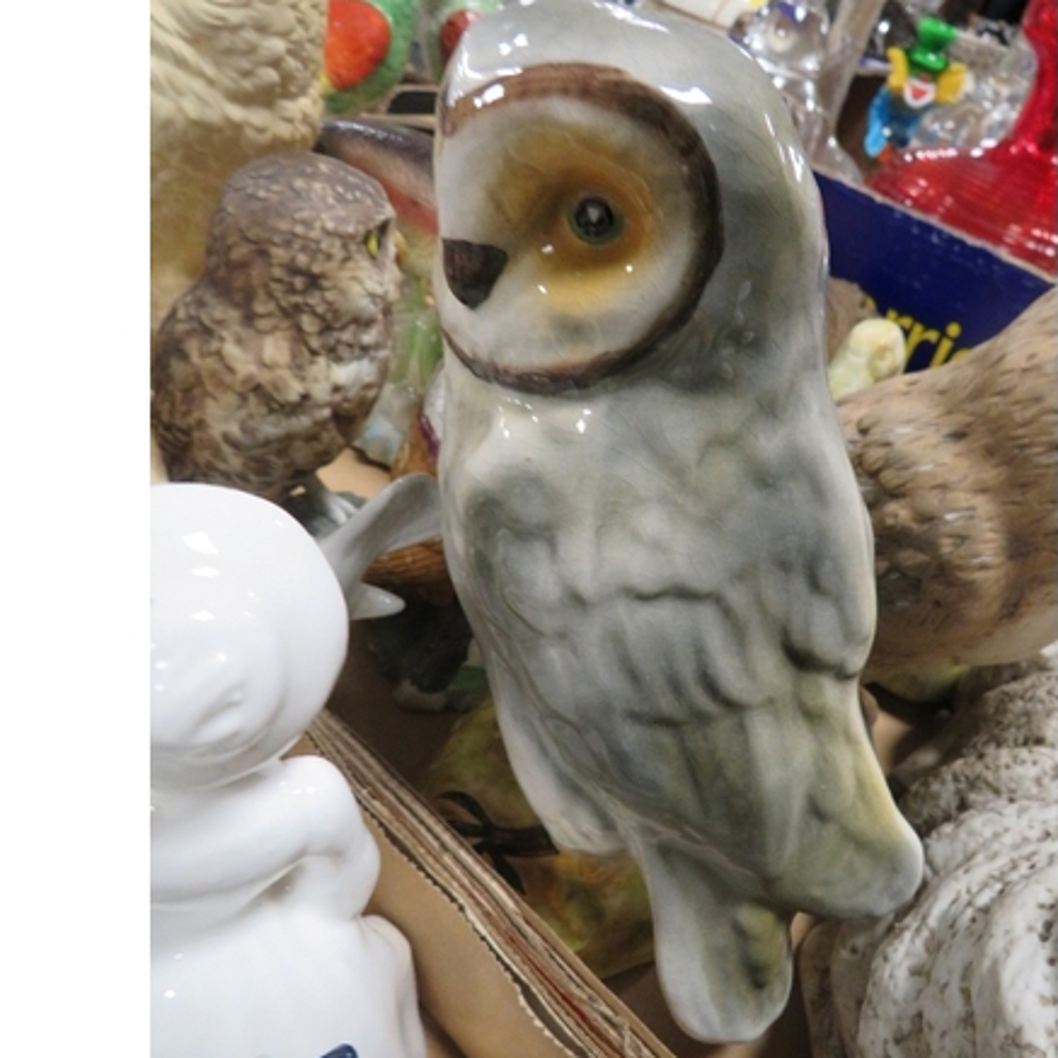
* **the small brown owl figurine at (279, 328)_width (cm):** 6.6
* **real distance the brown bird figurine at (964, 504) to the ceramic owl figurine at (659, 483) (cm):** 16.2
* **the ceramic owl figurine at (659, 483)-the small brown owl figurine at (279, 328) closer to camera:** ceramic owl figurine
